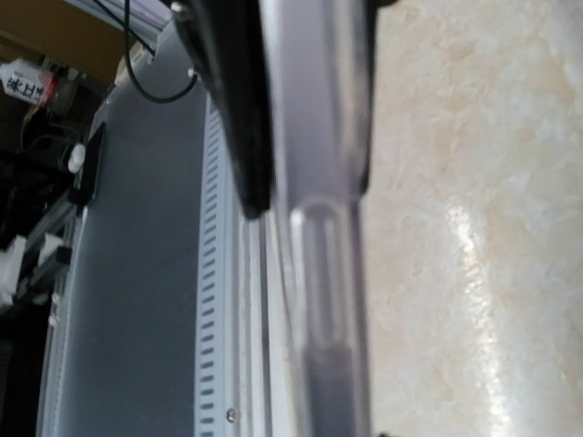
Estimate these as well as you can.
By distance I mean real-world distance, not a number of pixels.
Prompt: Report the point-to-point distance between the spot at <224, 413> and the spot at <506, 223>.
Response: 23.4 centimeters

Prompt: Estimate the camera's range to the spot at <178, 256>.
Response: 44.6 centimeters

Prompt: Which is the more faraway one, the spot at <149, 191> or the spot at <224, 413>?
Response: the spot at <149, 191>

